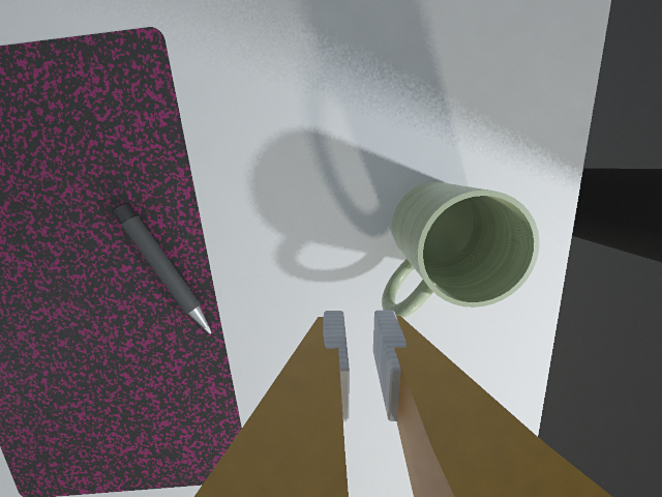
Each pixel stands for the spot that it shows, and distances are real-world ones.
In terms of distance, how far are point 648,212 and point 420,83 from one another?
24.8cm

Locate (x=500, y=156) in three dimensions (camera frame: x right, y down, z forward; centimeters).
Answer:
(13.0, -7.1, 26.3)

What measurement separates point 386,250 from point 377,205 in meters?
0.038

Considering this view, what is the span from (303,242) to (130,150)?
151 millimetres

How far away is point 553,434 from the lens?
1.167m

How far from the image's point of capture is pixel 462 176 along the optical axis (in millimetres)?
267

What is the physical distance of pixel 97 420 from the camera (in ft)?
1.060

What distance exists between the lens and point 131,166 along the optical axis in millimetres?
267

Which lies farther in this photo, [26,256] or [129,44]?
[26,256]

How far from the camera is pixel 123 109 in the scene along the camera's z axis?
0.844ft

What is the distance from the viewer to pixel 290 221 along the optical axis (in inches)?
10.89

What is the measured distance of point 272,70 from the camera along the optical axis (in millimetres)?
251

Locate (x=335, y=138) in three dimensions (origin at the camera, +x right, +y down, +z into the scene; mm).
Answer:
(4, -84, 261)

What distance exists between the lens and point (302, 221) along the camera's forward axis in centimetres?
27.7

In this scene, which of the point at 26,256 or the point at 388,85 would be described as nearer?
the point at 388,85

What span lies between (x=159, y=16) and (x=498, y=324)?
1.171 feet

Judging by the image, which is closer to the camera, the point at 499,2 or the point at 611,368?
the point at 499,2

